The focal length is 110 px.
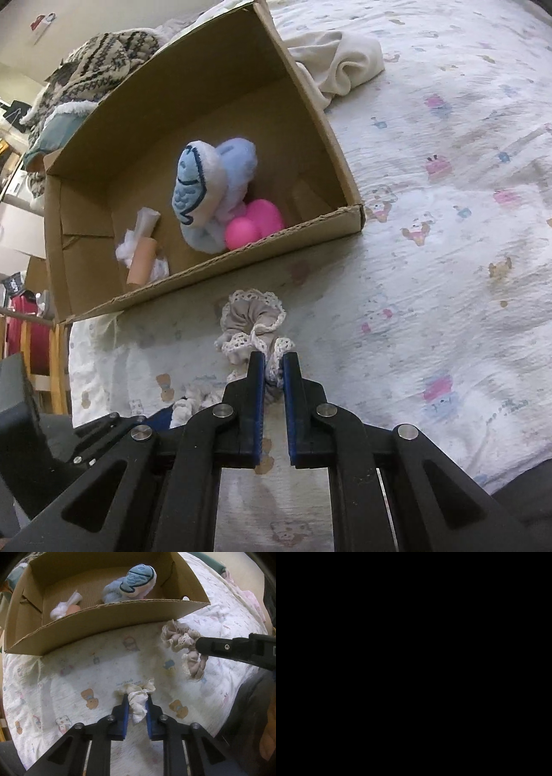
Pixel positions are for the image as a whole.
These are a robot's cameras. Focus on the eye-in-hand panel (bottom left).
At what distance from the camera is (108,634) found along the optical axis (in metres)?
0.154

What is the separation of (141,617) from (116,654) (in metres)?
0.064

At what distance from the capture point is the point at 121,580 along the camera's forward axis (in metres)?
0.134

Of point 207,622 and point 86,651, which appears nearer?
point 86,651

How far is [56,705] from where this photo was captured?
0.112m

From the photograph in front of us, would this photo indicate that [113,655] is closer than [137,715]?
No

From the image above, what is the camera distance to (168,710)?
0.127 m

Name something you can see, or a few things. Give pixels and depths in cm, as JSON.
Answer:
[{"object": "bedsheet", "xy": [68, 689], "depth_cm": 12.4}, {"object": "white scrunchie", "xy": [138, 707], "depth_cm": 9.3}]

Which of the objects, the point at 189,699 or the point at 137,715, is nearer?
the point at 137,715

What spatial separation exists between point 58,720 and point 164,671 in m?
0.171

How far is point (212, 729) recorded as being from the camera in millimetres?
108

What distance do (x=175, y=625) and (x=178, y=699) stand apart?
0.095m

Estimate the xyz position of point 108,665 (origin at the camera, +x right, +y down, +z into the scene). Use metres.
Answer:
(-0.039, -0.005, 0.143)

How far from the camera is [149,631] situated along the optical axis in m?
0.168

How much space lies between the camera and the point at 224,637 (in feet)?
0.595

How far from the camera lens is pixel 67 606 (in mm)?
126

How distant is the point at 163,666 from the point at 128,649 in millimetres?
57

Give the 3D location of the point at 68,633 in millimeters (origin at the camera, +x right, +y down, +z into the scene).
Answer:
(-79, -42, 99)
